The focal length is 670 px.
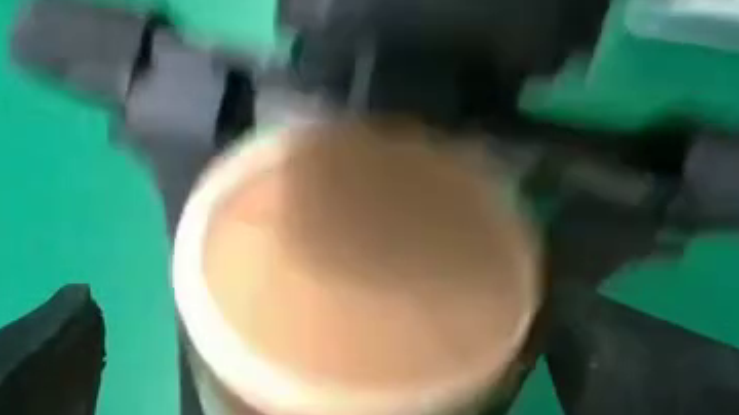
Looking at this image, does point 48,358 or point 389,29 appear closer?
point 48,358

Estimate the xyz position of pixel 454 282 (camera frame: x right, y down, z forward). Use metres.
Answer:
(0.013, 0.012, 0.111)

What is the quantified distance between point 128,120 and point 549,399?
239 millimetres

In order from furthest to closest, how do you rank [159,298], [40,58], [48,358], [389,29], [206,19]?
[206,19], [159,298], [40,58], [389,29], [48,358]

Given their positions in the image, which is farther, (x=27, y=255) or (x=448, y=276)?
(x=27, y=255)

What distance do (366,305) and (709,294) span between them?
0.280 m

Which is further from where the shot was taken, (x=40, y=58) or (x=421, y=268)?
(x=40, y=58)

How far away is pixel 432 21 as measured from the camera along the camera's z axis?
97mm

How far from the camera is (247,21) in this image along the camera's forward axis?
423mm

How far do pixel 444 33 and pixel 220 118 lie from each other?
0.065 m

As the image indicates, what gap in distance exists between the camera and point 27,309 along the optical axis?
1.110 ft

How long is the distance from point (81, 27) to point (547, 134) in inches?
4.31

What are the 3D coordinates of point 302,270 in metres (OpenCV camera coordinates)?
(-0.011, 0.010, 0.111)

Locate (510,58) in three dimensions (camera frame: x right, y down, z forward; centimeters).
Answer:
(2.0, -2.1, 10.0)

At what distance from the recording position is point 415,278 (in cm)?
11.1

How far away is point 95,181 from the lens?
373mm

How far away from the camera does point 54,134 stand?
15.35 inches

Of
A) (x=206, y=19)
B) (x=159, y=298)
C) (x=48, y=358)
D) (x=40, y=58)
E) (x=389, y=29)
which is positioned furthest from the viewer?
(x=206, y=19)

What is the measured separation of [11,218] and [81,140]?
6.3cm

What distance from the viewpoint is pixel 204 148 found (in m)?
0.142

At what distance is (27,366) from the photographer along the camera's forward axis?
7.2 cm

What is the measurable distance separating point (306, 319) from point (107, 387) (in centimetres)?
25.6

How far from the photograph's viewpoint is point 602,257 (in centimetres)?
14.7
